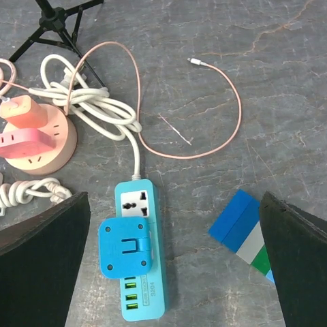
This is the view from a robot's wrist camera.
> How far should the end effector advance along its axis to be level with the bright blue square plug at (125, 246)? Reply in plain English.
The remaining forward travel before the fingers are even with the bright blue square plug at (125, 246) is 0.052m.
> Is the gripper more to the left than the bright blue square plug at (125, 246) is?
No
